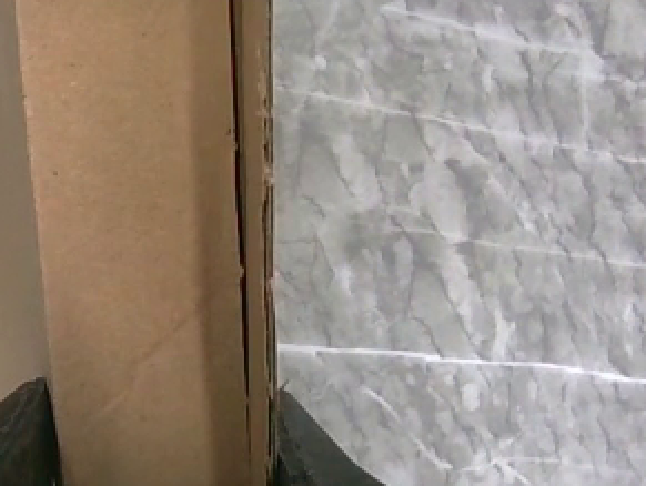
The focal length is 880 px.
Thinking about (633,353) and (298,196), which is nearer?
(298,196)

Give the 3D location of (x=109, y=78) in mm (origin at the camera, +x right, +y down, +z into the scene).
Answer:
(-29, -22, 118)

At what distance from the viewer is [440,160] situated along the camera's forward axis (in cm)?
28.6

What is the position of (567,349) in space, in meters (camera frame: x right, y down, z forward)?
(0.083, 0.037, 0.314)

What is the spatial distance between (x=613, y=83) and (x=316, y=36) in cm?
10.2

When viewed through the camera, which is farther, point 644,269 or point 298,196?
point 644,269

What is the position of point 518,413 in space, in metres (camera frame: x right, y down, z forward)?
(0.067, 0.060, 0.313)

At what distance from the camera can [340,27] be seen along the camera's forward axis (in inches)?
10.55

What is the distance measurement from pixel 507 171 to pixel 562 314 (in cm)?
5.5

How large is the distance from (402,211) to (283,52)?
0.063 m

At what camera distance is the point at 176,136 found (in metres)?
0.122

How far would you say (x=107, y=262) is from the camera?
0.402 feet

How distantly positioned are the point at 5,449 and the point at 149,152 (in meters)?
0.045

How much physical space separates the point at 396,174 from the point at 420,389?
0.240 ft

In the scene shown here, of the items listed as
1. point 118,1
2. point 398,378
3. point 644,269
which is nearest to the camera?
point 118,1

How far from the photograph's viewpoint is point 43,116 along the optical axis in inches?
4.59

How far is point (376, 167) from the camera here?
0.280 metres

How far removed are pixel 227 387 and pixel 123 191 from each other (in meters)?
0.034

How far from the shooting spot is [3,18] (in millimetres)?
126

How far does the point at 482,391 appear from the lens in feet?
1.006

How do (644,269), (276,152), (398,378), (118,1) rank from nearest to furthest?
(118,1)
(276,152)
(398,378)
(644,269)

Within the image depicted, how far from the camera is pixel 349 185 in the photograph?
0.278m

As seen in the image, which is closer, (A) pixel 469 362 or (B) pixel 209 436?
(B) pixel 209 436
